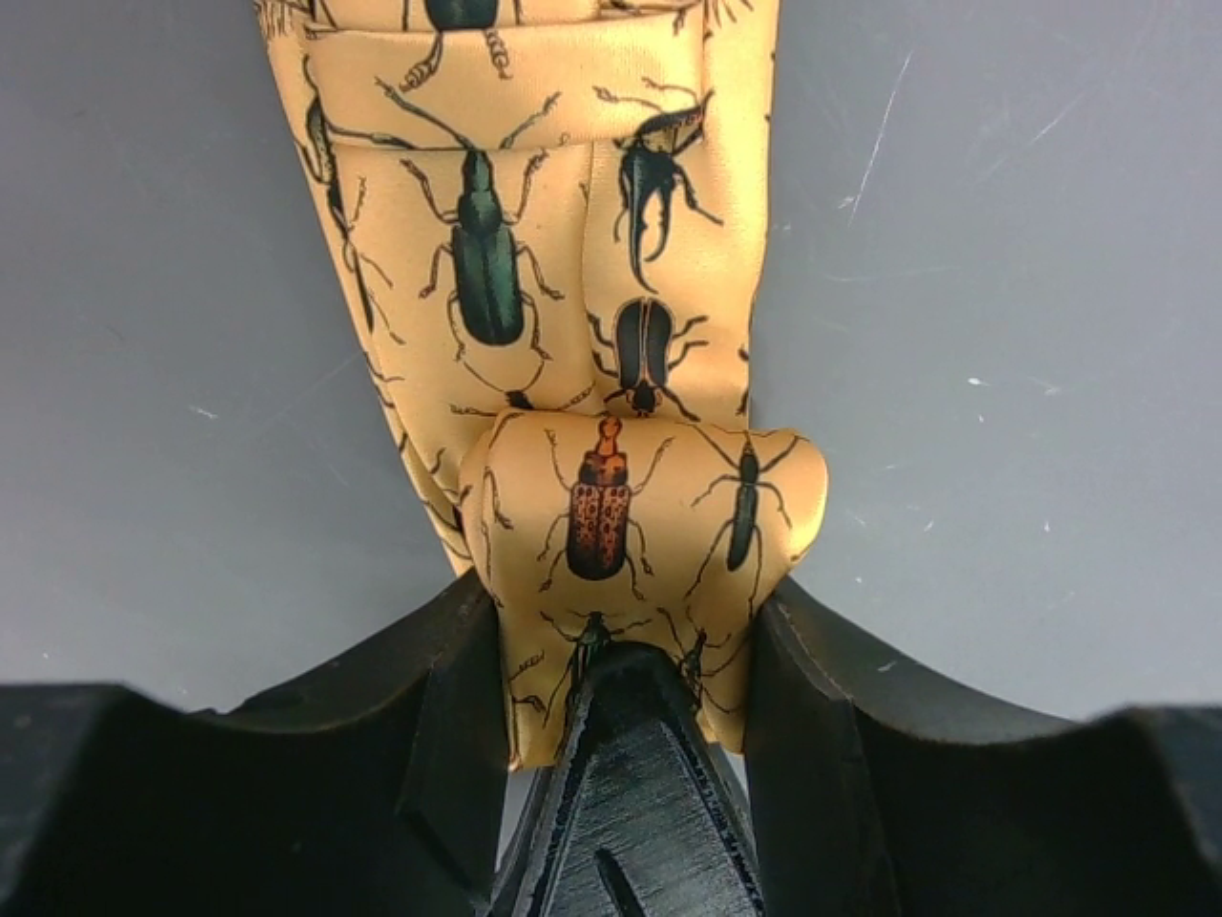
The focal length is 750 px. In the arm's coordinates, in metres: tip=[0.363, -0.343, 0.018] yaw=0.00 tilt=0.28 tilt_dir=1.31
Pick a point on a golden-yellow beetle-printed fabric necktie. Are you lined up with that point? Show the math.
Golden-yellow beetle-printed fabric necktie: pixel (537, 172)
Spot straight below the gripper: (625, 555)
Offset right in the picture ≈ -0.011 m
Offset up in the picture ≈ 0.078 m
Picture right, in the arm's axes = (cos(yaw), sin(yaw)) = (cos(0.00), sin(0.00)) = (1.000, 0.000)
Picture up, in the arm's axes = (-sin(yaw), cos(yaw)) = (0.000, 1.000)
Move = offset right · picture right + offset up · picture up = -0.011 · (1.000, 0.000) + 0.078 · (0.000, 1.000) = (-0.011, 0.078) m
New position = tip + move = (0.363, -0.343) + (-0.011, 0.078) = (0.352, -0.265) m
Length of the move = √((-0.011)² + 0.078²) = 0.079 m
Lined up (within 0.02 m)? 0.079 ≥ 0.02, so no
